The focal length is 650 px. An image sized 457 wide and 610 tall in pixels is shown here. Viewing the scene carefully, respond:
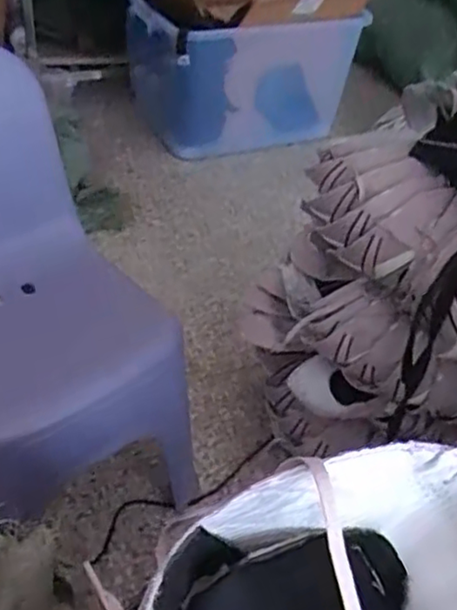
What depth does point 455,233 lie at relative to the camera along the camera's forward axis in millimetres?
663

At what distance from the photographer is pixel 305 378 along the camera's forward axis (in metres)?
0.908

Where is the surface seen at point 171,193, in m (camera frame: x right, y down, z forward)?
(-0.139, -0.270, 1.553)

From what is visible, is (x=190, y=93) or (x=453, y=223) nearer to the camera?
(x=453, y=223)

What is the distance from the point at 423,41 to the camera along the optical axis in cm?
184.1

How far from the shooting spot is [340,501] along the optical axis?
1.167 feet

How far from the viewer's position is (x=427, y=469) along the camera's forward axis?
359mm

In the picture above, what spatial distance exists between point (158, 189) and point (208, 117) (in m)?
0.226

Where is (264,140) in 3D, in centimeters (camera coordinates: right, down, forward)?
(9.5, -43.6, 170.4)

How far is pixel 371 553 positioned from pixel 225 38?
1.304 meters

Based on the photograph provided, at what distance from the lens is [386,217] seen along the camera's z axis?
0.703 metres

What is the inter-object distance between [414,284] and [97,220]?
2.909 feet

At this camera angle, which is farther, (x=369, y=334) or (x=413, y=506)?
(x=369, y=334)

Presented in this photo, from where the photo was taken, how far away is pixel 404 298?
0.710m

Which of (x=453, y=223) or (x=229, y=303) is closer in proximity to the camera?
(x=453, y=223)

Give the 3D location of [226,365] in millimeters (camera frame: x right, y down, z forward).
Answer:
(-3, 111, 1183)

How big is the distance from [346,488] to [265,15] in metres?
1.329

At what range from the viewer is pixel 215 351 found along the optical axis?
120.2 centimetres

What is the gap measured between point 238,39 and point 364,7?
374 mm

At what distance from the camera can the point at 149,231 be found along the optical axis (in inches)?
57.15

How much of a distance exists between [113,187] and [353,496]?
4.118 feet

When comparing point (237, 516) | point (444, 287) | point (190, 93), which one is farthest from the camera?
point (190, 93)

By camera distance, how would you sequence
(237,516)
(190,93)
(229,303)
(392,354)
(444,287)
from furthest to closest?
(190,93), (229,303), (392,354), (444,287), (237,516)
